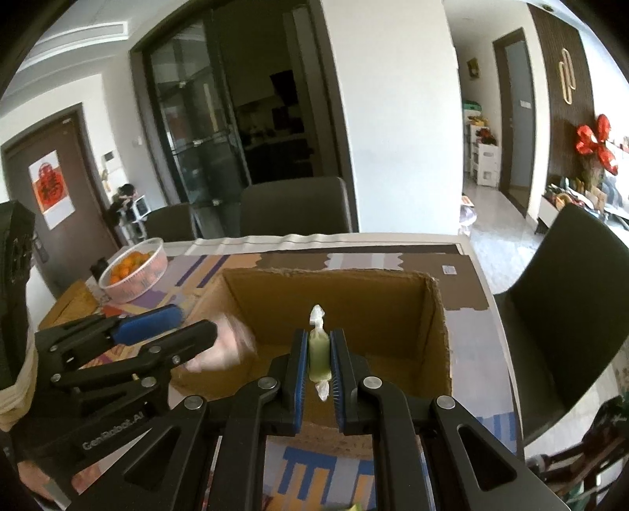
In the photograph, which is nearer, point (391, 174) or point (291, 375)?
point (291, 375)

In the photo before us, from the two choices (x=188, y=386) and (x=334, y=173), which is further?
(x=334, y=173)

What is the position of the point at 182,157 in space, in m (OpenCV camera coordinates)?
(-1.068, -0.898, 1.546)

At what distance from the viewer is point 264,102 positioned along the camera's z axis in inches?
105.00

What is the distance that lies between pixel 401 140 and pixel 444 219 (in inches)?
19.92

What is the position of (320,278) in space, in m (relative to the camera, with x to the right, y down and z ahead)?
(0.002, 0.008, 0.237)

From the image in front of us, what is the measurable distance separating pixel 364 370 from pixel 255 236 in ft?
2.05

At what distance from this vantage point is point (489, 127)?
229.7cm

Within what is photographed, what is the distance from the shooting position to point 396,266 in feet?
1.52

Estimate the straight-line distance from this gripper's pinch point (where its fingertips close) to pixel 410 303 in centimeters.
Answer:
13.4

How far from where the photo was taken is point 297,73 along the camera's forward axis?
3.650ft

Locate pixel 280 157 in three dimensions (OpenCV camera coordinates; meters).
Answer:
(-0.517, -1.535, 3.018)

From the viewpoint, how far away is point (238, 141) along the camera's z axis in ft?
4.46

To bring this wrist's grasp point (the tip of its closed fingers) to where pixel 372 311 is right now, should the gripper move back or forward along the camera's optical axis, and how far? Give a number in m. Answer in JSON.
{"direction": "forward", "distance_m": 0.117}

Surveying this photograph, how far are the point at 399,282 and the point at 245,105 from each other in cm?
353.0

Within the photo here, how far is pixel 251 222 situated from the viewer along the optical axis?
2.528 ft

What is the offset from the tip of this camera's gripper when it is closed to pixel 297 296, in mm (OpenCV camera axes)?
(-24, -8, 131)

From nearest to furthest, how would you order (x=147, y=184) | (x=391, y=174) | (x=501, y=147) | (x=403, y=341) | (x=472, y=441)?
(x=472, y=441) → (x=403, y=341) → (x=391, y=174) → (x=147, y=184) → (x=501, y=147)

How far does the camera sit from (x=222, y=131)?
135.0 cm

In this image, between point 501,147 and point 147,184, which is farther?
point 501,147

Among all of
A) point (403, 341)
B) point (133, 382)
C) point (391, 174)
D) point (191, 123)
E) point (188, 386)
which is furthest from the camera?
point (191, 123)

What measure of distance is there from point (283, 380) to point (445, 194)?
4.415ft

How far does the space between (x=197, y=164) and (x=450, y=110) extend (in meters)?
1.72

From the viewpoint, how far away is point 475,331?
30.2cm

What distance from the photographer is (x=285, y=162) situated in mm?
3028

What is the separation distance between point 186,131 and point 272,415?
77.96 inches

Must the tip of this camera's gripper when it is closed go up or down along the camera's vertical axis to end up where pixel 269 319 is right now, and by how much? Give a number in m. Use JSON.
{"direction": "down", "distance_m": 0.026}
